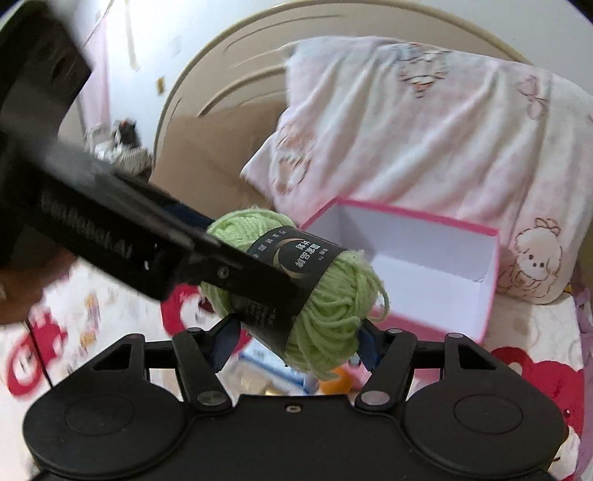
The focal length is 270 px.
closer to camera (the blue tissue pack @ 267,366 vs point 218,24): The blue tissue pack @ 267,366.
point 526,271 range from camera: 12 inches.
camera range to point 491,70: 10 inches.
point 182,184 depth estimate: 28 inches.
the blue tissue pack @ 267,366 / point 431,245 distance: 12 inches.
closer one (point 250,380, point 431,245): Point 250,380.
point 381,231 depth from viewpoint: 18 inches.
